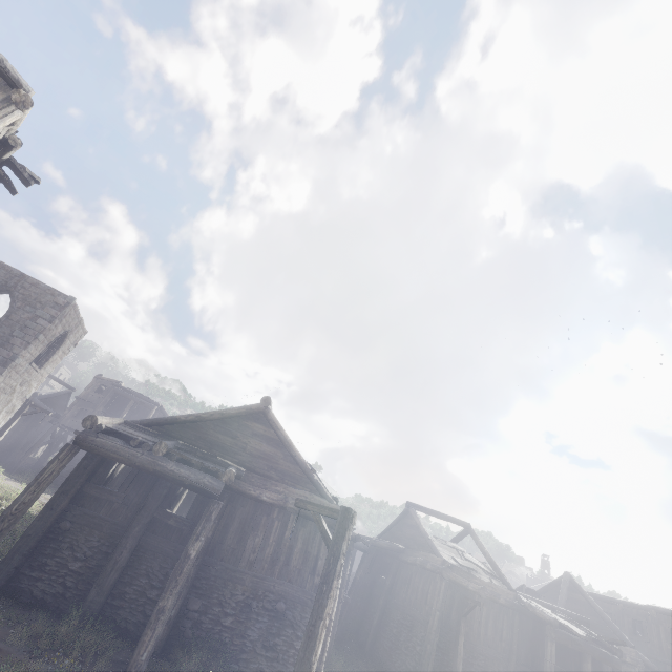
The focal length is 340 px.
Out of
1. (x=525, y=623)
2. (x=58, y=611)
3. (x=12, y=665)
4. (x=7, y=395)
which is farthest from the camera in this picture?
(x=7, y=395)

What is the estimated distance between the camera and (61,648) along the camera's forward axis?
7.66 meters

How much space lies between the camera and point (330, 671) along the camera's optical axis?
14.1m

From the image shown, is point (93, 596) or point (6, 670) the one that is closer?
point (6, 670)

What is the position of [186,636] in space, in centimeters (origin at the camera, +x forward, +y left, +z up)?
(1009, 449, -904)

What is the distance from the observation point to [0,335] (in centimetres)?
1998

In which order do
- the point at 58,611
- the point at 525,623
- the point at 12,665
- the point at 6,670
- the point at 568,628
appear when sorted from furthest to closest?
the point at 525,623
the point at 568,628
the point at 58,611
the point at 12,665
the point at 6,670

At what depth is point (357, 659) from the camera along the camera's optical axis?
18656mm

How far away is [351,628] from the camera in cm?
2259

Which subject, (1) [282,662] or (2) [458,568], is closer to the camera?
(1) [282,662]

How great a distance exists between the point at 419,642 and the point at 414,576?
3199 mm

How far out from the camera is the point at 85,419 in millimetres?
10180

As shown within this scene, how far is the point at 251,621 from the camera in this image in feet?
35.4

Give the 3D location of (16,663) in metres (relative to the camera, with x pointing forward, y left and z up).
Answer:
(6.75, 6.43, -6.57)

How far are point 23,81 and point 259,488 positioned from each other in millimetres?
13413

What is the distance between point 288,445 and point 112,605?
6881 millimetres

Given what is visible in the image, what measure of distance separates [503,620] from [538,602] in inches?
173

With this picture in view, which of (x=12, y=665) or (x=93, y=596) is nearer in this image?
(x=12, y=665)

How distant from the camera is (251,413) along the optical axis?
44.5 ft

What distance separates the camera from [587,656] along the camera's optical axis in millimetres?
17031

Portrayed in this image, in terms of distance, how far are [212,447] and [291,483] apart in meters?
3.35

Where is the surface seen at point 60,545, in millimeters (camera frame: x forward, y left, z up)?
(10305, 8453, -6424)

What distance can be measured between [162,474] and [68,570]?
158 inches
